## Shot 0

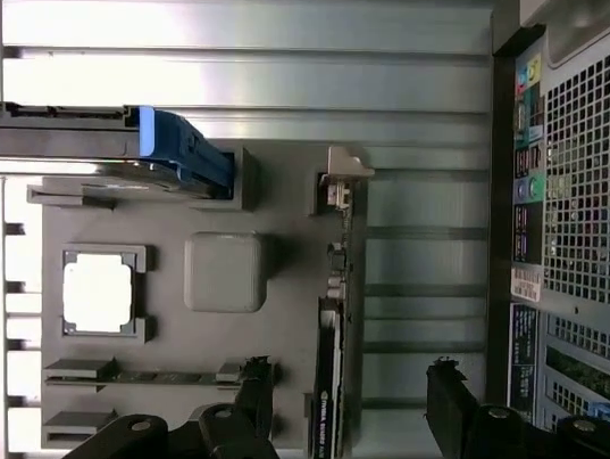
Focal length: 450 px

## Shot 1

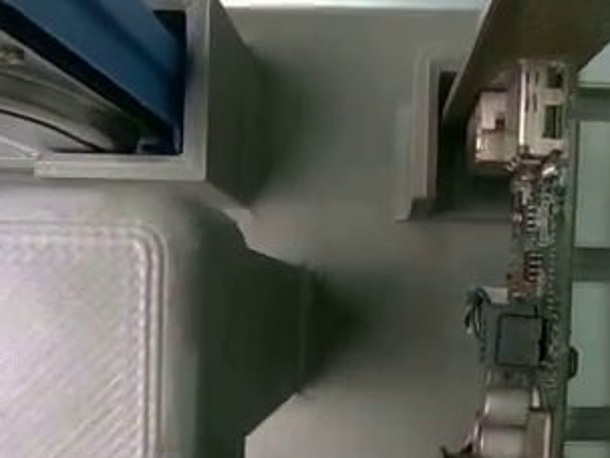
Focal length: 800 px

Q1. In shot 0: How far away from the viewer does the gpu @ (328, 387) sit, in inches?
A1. 8.9

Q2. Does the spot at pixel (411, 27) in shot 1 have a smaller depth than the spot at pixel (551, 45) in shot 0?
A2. Yes.

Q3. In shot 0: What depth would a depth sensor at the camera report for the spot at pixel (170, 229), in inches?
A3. 11.9

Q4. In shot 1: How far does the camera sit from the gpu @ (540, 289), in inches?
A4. 4.6

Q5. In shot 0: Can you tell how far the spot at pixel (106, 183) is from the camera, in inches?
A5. 7.8

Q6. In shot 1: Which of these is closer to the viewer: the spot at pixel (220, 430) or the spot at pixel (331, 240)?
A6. spot at pixel (220, 430)

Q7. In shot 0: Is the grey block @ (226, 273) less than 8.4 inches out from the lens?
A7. Yes.

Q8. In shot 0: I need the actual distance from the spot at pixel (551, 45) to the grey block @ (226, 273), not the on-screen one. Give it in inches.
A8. 8.6

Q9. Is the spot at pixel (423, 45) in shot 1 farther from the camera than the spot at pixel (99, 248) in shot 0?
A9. No.

